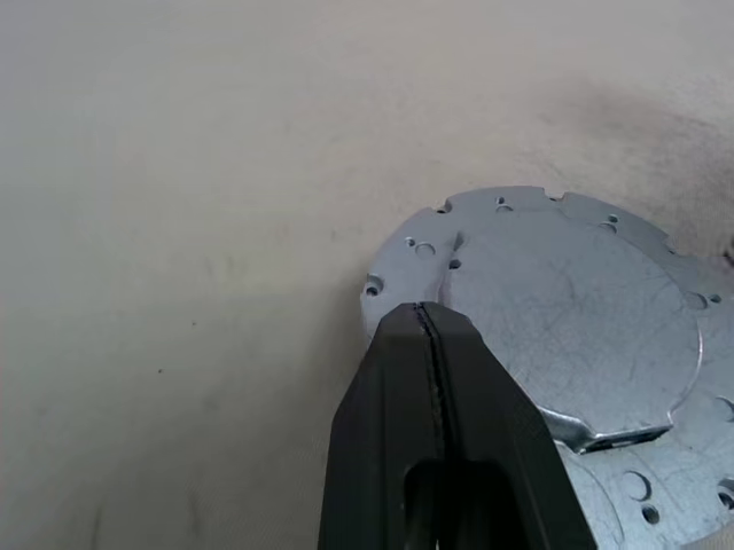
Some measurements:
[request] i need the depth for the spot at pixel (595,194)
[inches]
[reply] From where the picture was taken, the spot at pixel (595,194) is about 7.3 inches away.
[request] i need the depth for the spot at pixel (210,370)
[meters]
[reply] The depth of the spot at pixel (210,370) is 0.128 meters.
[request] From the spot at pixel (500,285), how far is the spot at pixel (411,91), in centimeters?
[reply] The distance separating the spot at pixel (500,285) and the spot at pixel (411,91) is roughly 14.3 centimeters.
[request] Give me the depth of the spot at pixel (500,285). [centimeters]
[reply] The estimated depth of the spot at pixel (500,285) from the camera is 11.0 centimeters.
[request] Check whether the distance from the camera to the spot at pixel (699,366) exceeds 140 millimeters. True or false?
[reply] false
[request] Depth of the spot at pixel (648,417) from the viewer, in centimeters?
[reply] The range from the camera to the spot at pixel (648,417) is 8.9 centimeters.
